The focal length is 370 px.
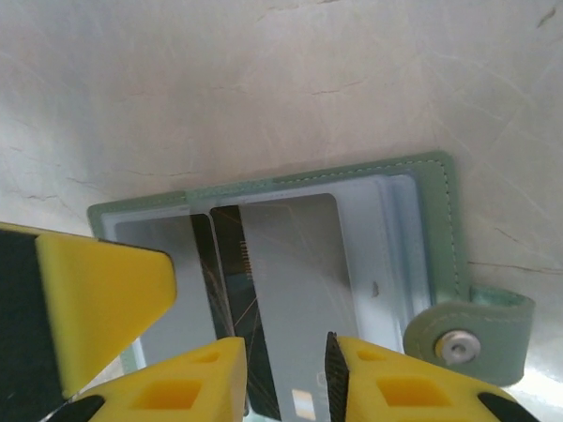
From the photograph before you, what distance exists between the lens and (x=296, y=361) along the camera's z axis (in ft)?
0.43

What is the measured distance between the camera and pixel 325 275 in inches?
4.75

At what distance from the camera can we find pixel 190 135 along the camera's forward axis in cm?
14.9

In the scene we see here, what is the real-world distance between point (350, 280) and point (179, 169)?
0.09 m

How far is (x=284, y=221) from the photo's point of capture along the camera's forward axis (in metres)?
0.12

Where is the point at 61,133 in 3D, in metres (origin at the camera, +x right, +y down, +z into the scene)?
(-0.112, -0.039, 0.187)

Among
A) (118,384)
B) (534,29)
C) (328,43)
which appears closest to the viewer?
(118,384)

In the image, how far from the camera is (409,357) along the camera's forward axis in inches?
2.94

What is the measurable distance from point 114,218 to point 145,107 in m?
0.05

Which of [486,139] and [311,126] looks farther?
[311,126]

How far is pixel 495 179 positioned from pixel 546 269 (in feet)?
0.09

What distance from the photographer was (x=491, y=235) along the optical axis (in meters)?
0.10

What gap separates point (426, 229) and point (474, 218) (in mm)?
13

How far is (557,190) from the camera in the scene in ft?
0.31

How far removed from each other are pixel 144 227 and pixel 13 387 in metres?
0.09

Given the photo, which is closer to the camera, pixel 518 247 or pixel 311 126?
pixel 518 247

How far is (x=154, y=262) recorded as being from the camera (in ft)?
0.34

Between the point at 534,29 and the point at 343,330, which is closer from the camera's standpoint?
the point at 534,29

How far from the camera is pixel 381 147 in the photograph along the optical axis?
11.5cm

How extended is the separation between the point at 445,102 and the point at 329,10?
45mm

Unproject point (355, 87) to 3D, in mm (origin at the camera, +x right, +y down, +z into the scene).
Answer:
(23, -38, 115)

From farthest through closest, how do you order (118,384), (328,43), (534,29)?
(328,43) → (534,29) → (118,384)

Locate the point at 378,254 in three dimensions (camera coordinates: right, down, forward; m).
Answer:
(0.029, 0.013, 0.111)
